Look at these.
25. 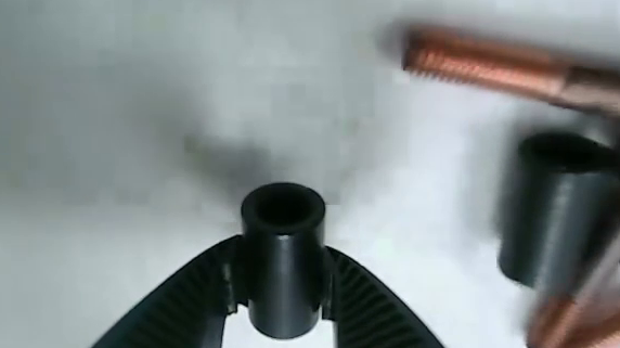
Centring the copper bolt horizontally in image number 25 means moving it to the left.
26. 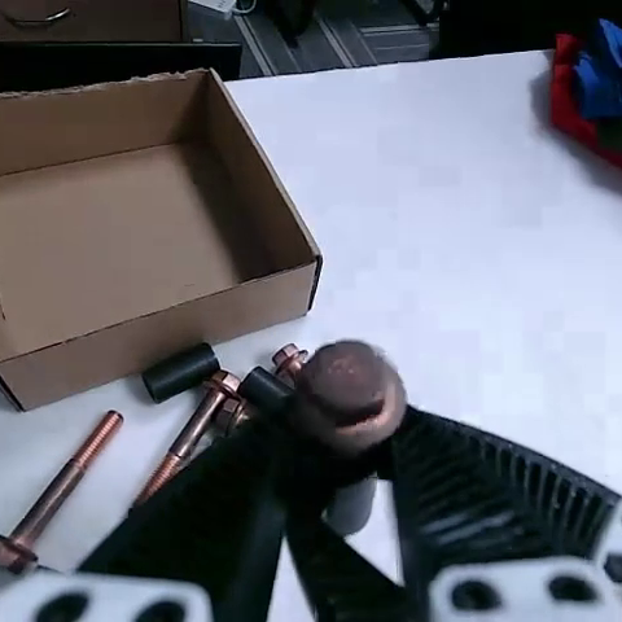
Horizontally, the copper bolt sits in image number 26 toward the left.
